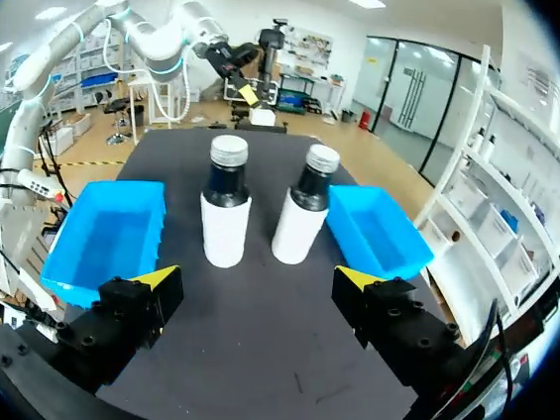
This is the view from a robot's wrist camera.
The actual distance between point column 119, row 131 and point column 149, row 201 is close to 101.2 in.
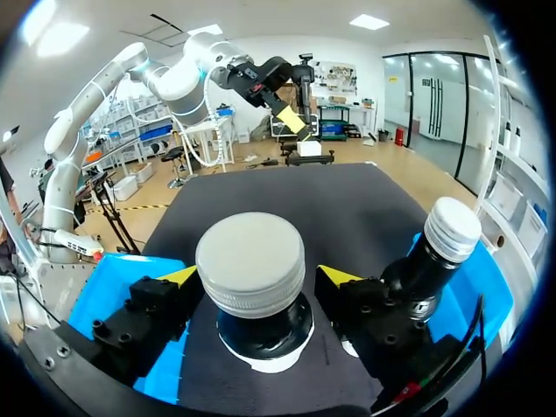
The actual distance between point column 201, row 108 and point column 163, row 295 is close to 17.6 in.
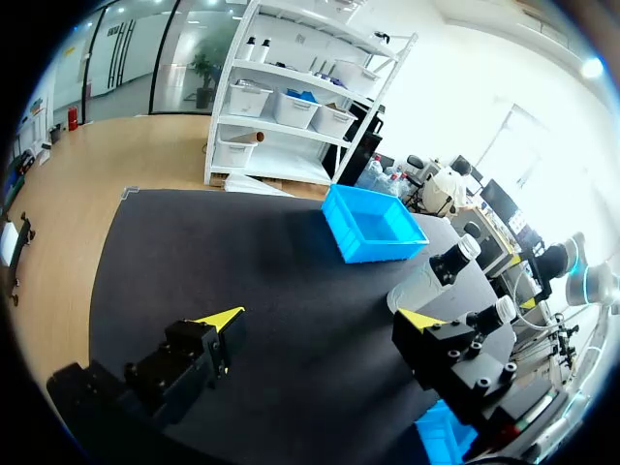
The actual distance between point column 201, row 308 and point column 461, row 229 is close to 103.8 in.
